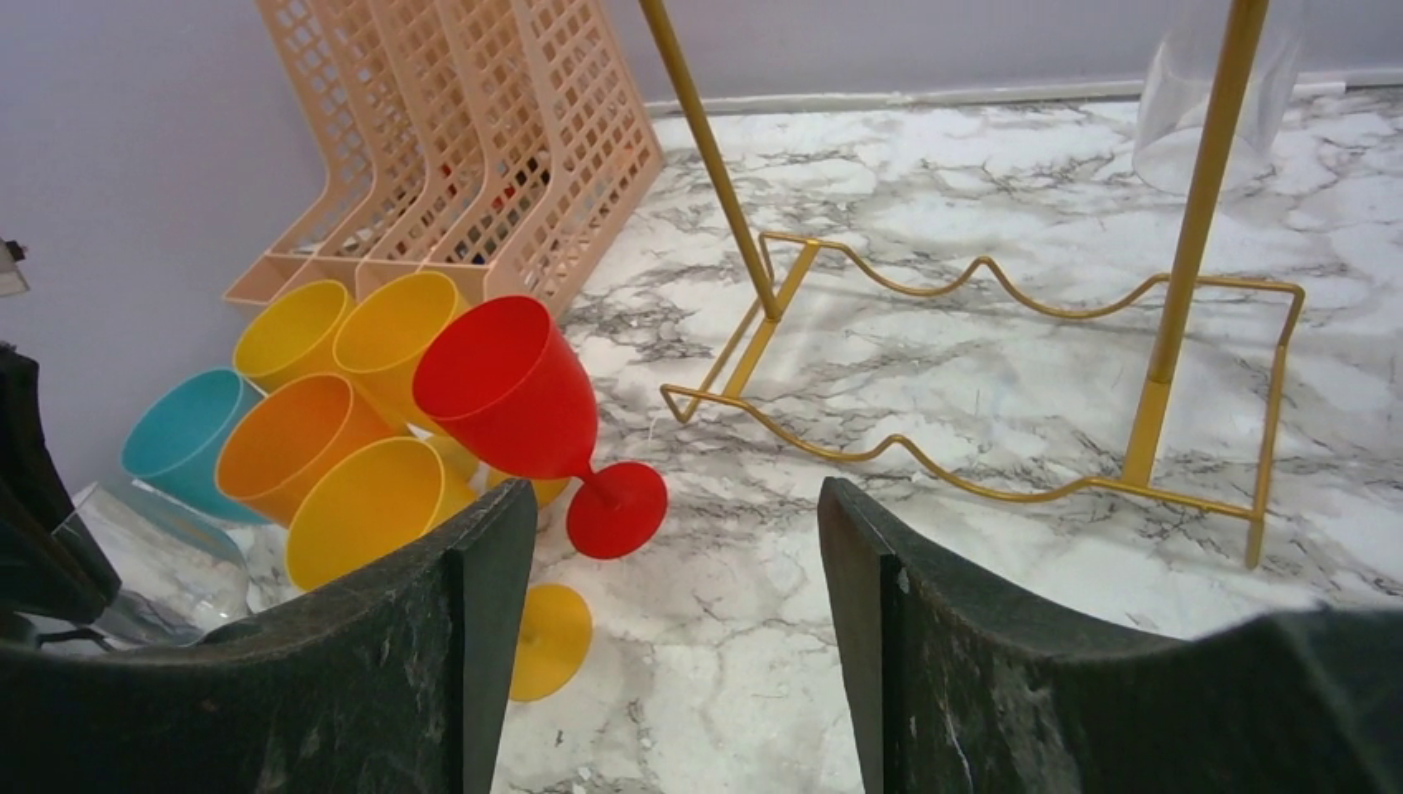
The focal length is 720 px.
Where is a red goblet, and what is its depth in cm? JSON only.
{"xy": [518, 422], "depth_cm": 36.0}
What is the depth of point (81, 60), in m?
0.66
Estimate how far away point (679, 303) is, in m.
0.61
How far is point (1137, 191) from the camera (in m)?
0.52
